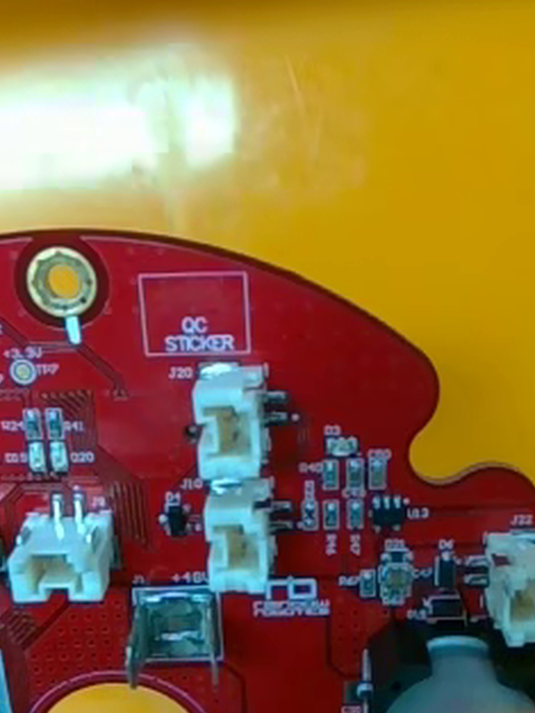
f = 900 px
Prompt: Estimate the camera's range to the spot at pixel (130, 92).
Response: 156 mm.

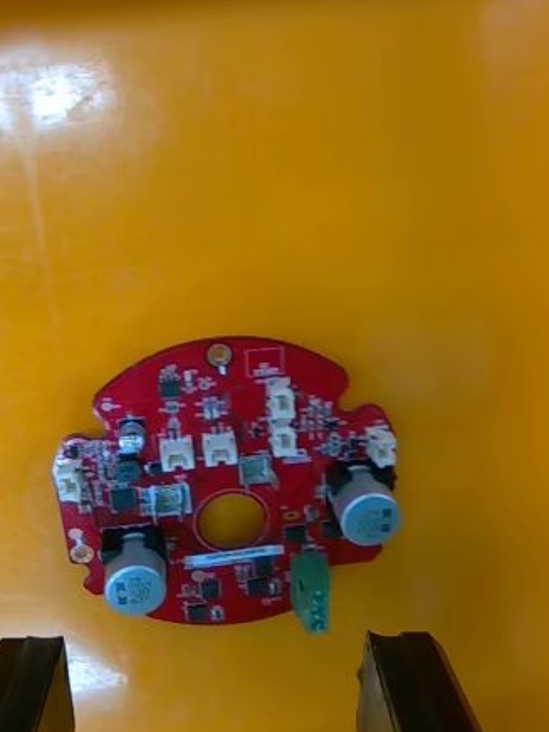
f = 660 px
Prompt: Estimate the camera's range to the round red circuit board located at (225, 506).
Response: 183 mm.

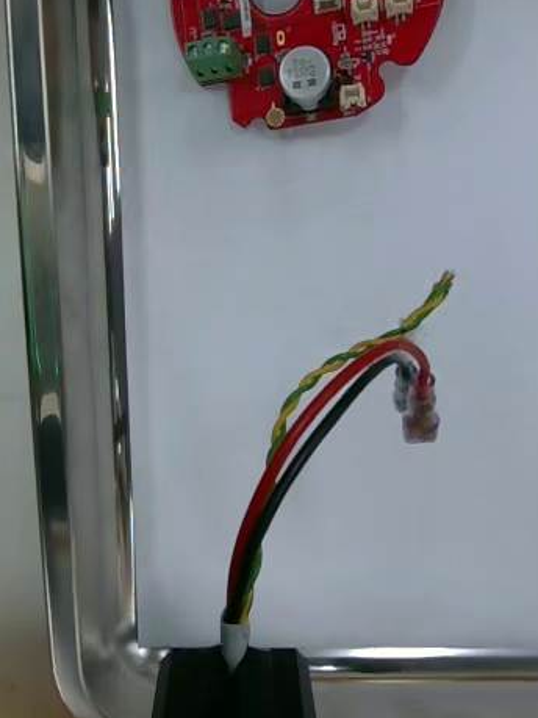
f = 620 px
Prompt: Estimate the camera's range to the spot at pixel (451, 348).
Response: 227 mm.

